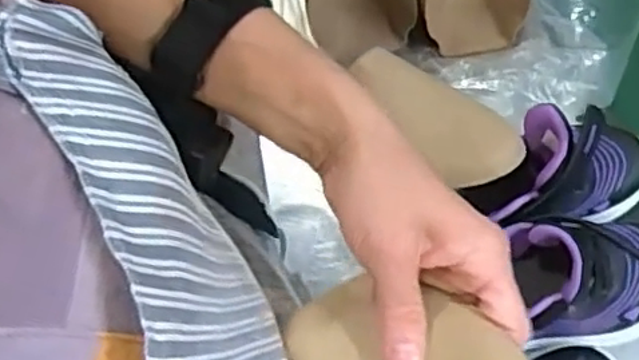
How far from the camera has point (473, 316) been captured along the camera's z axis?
34.9 centimetres

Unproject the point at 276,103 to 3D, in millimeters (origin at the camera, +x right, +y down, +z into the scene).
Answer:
(-19, -37, 380)

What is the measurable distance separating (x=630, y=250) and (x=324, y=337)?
270mm

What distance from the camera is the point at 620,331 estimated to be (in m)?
0.534

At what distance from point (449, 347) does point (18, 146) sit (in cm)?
19.7

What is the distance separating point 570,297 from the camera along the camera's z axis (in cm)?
48.6

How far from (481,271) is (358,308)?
0.222 ft

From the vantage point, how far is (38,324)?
0.742 feet

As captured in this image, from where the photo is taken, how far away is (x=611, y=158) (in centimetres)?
55.6

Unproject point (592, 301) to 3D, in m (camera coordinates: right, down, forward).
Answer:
(0.189, 0.085, 0.515)

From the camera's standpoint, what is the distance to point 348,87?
1.212 feet

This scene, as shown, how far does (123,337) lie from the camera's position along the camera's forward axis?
25.0 cm

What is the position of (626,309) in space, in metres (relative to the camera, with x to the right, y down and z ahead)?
(0.217, 0.093, 0.524)

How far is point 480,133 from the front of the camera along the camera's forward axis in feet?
1.738

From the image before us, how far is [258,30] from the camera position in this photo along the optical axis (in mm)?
379
